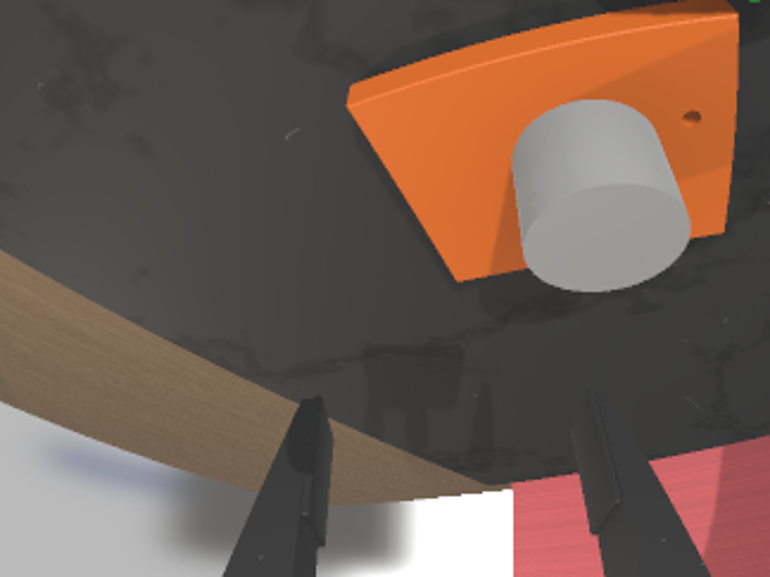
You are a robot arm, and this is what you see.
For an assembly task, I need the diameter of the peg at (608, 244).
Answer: 4.4 cm
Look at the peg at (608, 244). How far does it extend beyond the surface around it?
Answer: 3.1 cm
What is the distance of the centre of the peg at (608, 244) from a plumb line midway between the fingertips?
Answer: 4.0 cm
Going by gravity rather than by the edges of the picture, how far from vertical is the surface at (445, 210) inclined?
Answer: 90°
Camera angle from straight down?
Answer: 57°
